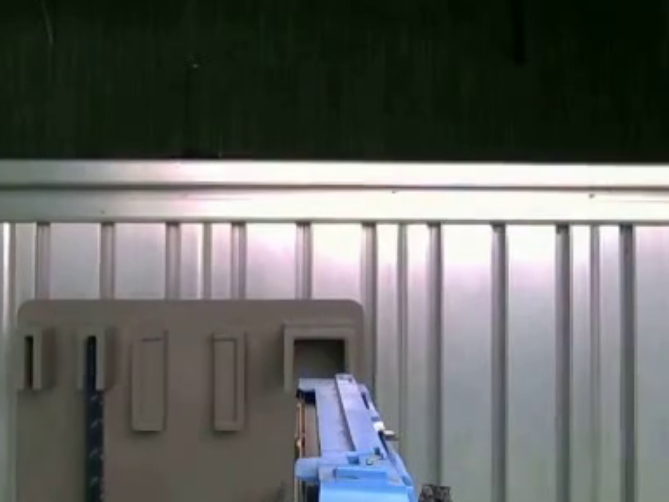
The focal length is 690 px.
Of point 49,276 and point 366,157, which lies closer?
point 49,276

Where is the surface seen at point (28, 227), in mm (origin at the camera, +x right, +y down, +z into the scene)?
(-186, -14, 411)

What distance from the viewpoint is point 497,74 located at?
1253 millimetres

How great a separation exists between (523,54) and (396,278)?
962 mm

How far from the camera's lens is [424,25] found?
1.25 m

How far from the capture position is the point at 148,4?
122.6 cm

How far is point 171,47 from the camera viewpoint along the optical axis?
1.23 meters

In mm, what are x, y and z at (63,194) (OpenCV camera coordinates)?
(-165, -34, 412)

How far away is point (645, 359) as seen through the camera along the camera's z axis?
0.43m

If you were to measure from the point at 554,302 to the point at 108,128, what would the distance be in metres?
0.99

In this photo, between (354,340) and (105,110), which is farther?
(105,110)

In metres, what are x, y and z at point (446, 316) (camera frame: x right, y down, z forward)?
(0.068, 0.040, 0.423)

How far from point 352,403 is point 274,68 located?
1101 millimetres

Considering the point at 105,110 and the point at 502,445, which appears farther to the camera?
the point at 105,110

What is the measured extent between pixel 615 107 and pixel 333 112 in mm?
514

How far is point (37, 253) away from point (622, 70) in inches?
45.58

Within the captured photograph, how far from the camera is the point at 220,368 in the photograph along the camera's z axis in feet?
1.32

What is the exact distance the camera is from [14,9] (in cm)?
121.5

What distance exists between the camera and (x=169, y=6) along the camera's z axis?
122.8 centimetres

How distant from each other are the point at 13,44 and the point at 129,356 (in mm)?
1032

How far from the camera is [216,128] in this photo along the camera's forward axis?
123.1cm
